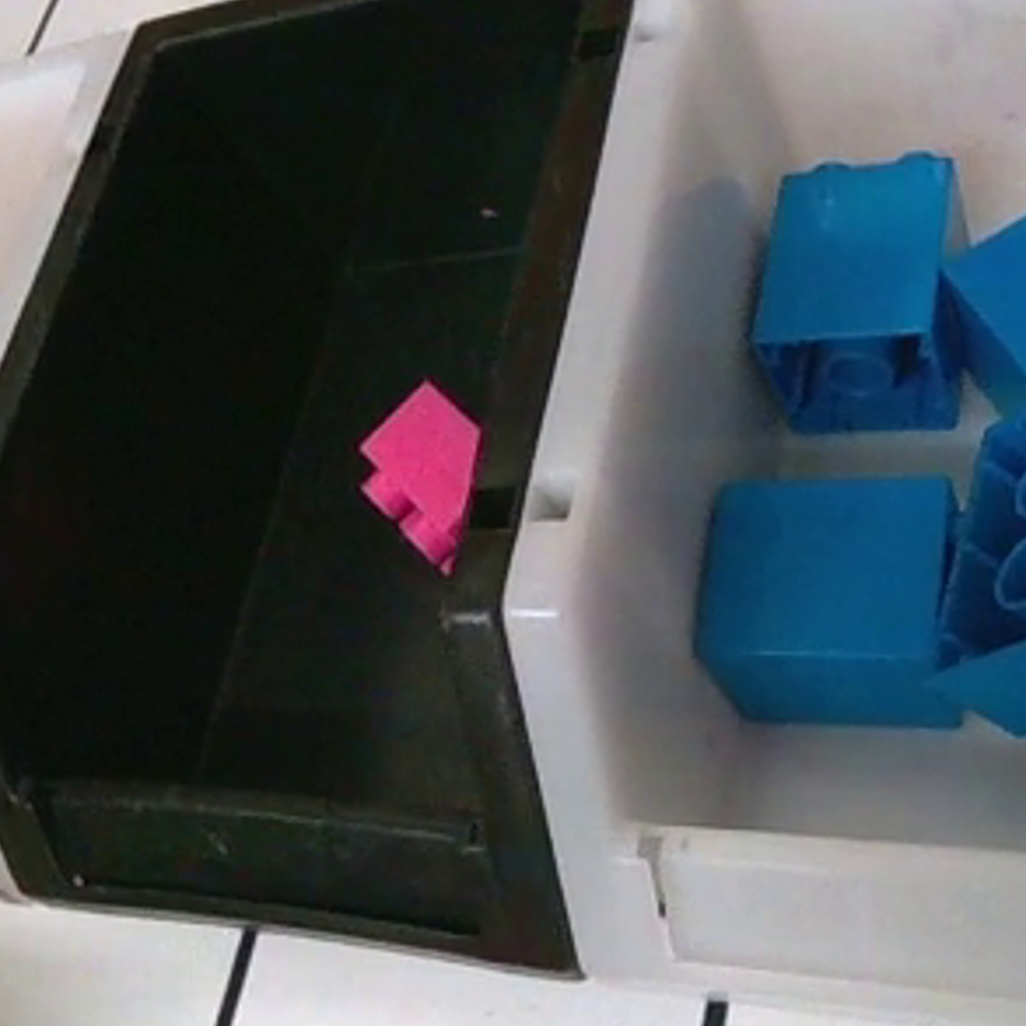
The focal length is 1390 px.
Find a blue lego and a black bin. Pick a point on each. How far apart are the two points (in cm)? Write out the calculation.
Blue lego: pixel (856, 351), depth ≈ 24.5 cm
Black bin: pixel (225, 705), depth ≈ 30.4 cm
Difference in the image plane ≈ 14.0 cm
Depth difference = 30.4 - 24.5 = 5.9 cm
Total distance = √(difference in the image plane² + depth difference²) = √(14.0² + 5.9²) = 15.2 cm
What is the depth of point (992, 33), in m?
0.235
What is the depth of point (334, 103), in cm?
29.1
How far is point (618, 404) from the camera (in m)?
0.199
